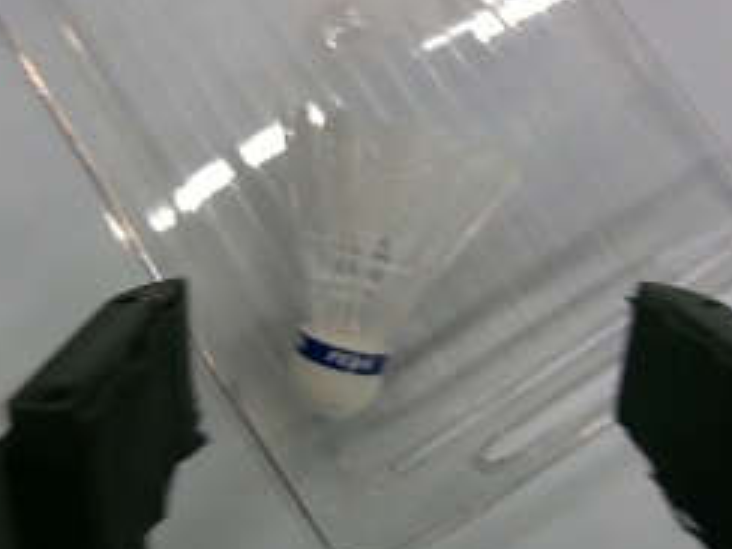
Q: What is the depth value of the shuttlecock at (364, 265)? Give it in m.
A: 0.179
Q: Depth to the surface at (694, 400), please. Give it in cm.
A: 8.3
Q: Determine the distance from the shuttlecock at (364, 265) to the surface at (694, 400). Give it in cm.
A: 10.7
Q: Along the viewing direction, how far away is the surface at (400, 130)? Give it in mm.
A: 207
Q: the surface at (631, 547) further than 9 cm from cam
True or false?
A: True
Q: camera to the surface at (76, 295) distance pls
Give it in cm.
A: 20.4
